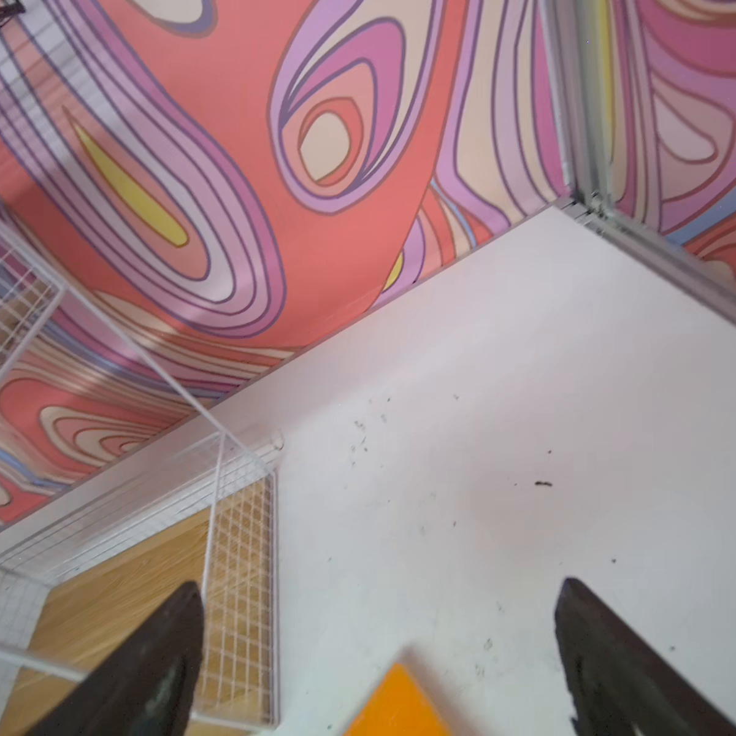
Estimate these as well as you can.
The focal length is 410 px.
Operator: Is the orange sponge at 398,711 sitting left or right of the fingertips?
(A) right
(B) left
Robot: A
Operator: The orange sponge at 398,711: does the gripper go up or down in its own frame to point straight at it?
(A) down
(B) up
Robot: A
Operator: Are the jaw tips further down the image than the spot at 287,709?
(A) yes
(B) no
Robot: B
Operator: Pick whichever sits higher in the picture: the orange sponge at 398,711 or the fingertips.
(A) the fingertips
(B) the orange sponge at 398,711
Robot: A
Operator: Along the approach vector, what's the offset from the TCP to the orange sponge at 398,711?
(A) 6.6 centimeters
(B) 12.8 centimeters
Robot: A
